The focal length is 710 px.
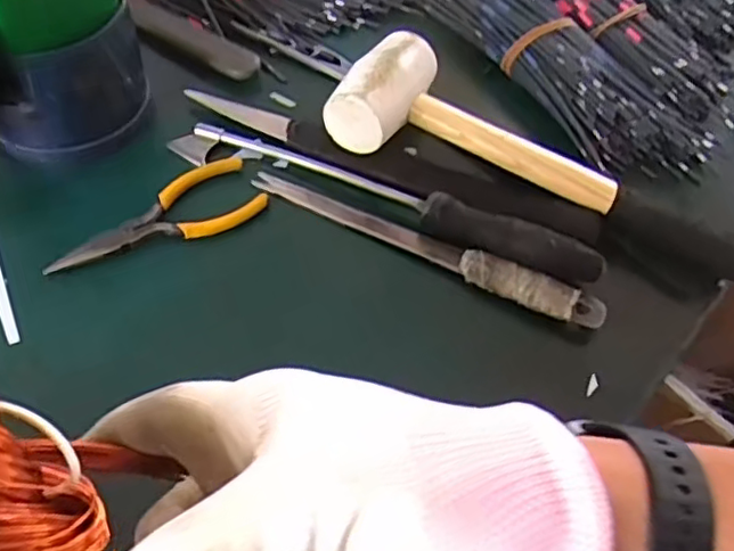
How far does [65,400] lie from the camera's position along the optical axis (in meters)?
0.344

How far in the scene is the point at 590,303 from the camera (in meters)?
0.377

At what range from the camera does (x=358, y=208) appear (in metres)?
0.415

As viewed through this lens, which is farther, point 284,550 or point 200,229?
point 200,229

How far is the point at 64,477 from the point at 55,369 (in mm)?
204

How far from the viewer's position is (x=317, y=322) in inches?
15.17

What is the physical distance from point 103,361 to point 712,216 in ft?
1.206

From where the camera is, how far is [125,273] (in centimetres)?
38.5

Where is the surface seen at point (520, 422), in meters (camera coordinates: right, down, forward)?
(0.040, 0.038, 0.183)

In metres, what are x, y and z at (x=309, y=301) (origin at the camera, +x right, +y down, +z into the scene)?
(-0.032, 0.014, 0.389)

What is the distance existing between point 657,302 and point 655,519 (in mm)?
239

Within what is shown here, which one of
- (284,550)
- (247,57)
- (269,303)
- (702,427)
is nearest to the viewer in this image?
(284,550)

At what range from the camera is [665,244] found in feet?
1.315

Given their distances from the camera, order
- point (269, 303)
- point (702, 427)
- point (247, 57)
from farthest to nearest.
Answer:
point (702, 427) > point (247, 57) > point (269, 303)

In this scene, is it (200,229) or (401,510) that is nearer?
(401,510)

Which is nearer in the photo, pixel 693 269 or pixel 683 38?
pixel 693 269

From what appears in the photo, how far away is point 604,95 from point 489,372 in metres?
0.195

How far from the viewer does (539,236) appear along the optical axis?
1.261ft

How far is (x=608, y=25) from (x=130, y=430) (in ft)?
1.367

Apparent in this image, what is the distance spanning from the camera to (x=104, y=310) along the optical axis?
37.3 cm

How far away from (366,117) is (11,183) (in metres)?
0.212

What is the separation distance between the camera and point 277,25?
50.1 cm

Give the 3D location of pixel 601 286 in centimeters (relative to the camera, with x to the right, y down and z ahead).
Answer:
(12.8, 0.6, 38.7)
